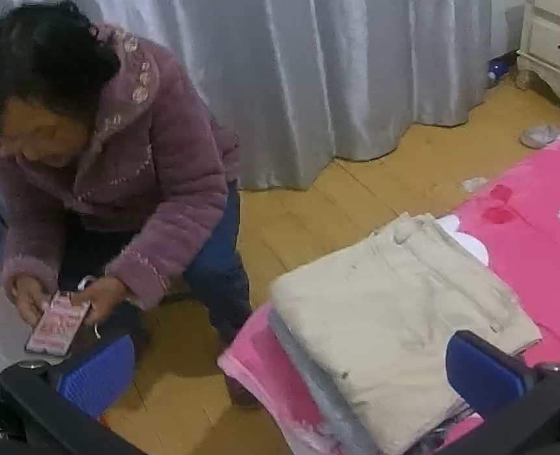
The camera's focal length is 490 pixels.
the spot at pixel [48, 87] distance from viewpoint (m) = 0.56
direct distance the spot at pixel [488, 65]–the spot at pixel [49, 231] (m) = 1.74
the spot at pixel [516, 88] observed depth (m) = 1.83
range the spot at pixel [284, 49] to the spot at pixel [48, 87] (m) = 0.85
